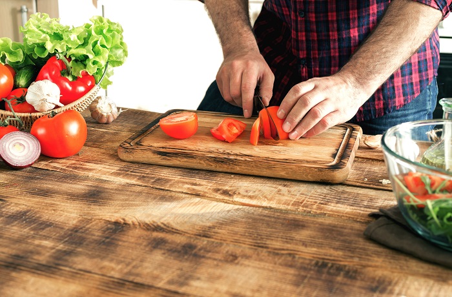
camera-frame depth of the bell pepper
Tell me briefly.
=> It's roughly 1.46m from the lens.
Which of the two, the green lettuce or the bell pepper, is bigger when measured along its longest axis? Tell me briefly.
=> The green lettuce is larger.
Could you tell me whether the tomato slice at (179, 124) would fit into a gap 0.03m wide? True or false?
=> False.
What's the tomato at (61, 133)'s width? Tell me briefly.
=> Close to 0.09m.
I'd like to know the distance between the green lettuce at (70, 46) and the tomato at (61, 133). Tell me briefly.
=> Best guess: 0.21m.
